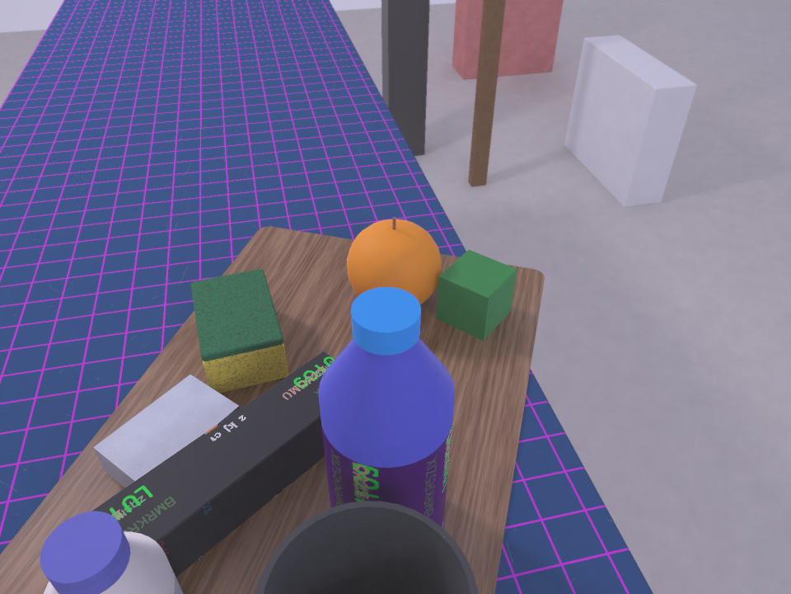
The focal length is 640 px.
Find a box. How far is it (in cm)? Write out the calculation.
Position in the image: (227, 470)
Opposite edges: (209, 429), (262, 507)
Apparent span = sqrt((262 - 209)^2 + (507 - 429)^2) = 94 px
Physical span ≈ 5.6 cm
Distance from the camera = focal length * physical span / apparent span = 640 * 5.6 / 94 = 38.1 cm
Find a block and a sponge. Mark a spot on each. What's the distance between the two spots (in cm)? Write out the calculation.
Block: at (475, 294), depth ≈ 47.7 cm
Sponge: at (238, 331), depth ≈ 44.8 cm
Difference across the image ≈ 17.3 cm
Depth difference = 47.7 - 44.8 = 2.9 cm
Distance = sqrt(difference across the image^2 + depth difference^2) = sqrt(17.3^2 + 2.9^2) = 17.5 cm
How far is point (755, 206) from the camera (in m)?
2.446
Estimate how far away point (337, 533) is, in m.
0.280
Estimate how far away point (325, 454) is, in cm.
31.9
